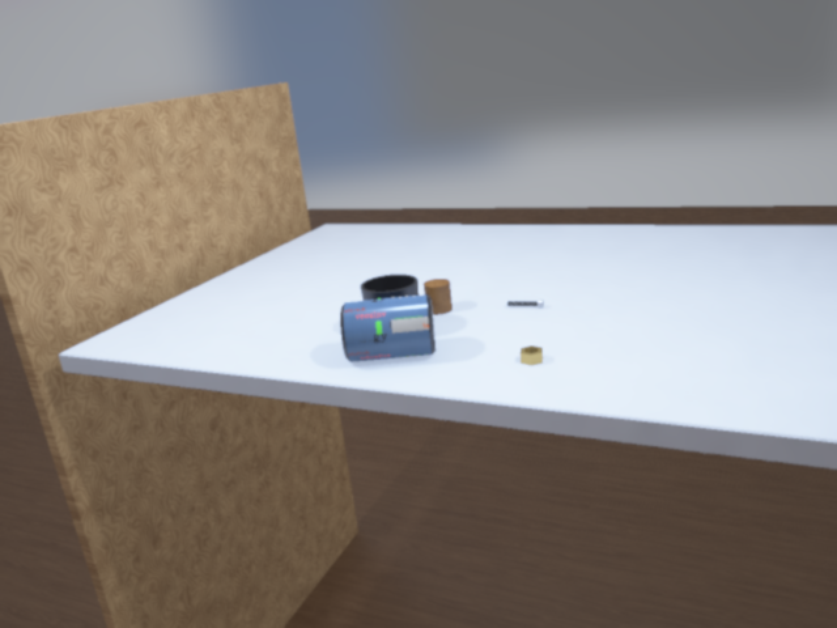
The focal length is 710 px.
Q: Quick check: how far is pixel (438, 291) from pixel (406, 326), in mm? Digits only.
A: 170
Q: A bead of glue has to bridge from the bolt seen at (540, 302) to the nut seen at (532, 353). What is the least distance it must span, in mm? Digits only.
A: 155
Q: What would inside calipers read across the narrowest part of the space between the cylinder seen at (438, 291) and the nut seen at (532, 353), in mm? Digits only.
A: 194
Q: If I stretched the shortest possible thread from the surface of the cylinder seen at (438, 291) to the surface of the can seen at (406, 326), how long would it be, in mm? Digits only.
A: 94
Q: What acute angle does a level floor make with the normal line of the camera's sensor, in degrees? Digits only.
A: 20
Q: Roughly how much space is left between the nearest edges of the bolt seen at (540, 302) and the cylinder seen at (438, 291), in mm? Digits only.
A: 78
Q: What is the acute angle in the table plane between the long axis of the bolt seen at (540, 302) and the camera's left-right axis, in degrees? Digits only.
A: 18
